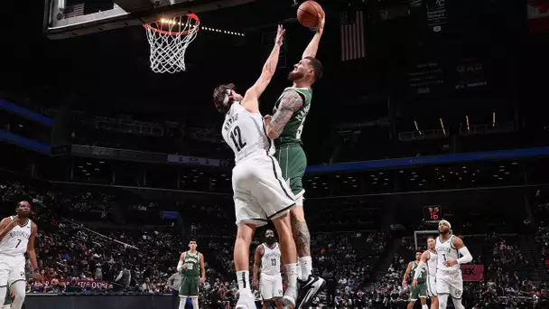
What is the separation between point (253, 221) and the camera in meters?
5.23

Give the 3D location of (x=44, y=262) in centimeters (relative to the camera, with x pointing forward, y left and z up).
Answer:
(2289, 976, -458)

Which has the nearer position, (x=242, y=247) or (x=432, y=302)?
(x=242, y=247)

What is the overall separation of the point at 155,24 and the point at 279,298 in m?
9.34

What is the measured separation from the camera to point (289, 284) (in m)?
4.98

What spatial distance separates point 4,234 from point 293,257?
17.3 feet

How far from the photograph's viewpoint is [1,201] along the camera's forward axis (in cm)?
2594

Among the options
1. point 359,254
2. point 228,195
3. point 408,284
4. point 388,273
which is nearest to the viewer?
point 408,284

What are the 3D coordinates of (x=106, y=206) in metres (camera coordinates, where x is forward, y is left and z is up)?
(35.59, 11.12, -3.43)

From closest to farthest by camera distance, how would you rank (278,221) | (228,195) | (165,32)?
(278,221) → (165,32) → (228,195)

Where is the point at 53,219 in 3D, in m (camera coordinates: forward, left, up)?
(28.83, 11.80, -3.45)

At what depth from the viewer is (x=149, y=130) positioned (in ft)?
130

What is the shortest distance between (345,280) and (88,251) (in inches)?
512

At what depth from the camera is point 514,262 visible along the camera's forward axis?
2788cm

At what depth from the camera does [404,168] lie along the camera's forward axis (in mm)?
38719

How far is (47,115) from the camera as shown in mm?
35812

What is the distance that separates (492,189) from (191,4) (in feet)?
114

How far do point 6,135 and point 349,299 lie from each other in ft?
73.0

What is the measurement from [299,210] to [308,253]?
0.46 metres

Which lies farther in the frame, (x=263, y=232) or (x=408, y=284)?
(x=263, y=232)

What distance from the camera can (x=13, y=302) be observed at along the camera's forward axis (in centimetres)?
830

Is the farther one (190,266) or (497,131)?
(497,131)

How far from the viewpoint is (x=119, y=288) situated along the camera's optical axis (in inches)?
841
